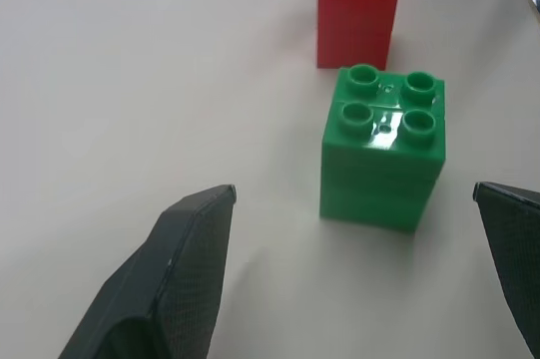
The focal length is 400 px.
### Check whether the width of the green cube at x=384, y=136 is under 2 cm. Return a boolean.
false

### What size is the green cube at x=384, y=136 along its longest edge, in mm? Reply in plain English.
The longest side of the green cube at x=384, y=136 is approximately 46 mm.

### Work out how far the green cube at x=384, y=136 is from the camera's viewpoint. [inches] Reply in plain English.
The estimated depth of the green cube at x=384, y=136 from the camera is 4 in.

